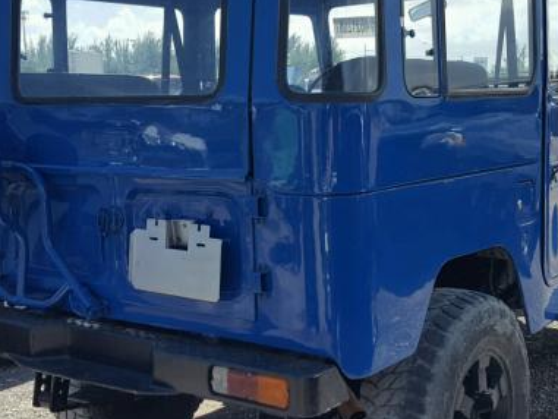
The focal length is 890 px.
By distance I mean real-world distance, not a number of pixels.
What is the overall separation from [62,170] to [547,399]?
285 cm

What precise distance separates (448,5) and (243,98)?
2.91 feet

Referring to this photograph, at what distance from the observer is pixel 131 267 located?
10.4 ft

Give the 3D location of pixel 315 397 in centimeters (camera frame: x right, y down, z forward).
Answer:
(11, 57, 268)

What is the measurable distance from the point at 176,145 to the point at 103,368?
2.90ft

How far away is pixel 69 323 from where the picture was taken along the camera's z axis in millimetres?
3353

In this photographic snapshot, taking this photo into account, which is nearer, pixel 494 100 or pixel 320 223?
pixel 320 223

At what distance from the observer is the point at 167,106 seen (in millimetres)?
3039

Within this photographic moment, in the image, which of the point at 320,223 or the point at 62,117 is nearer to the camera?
the point at 320,223

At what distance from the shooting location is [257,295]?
288 centimetres

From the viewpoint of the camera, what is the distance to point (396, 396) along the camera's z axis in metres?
2.95

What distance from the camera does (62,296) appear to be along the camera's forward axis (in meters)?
3.36

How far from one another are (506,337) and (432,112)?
921 millimetres

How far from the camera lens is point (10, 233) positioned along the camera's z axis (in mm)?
3533

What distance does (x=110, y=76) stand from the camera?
3310 millimetres

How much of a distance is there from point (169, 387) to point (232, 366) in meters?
0.31

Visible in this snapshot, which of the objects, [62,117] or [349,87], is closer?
[349,87]

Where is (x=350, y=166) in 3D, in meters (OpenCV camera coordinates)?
(0.22, -0.13, 2.66)

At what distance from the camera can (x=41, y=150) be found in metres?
3.42

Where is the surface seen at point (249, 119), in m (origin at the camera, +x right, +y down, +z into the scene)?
(-0.09, -0.29, 2.83)

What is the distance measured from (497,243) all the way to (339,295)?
3.19 ft
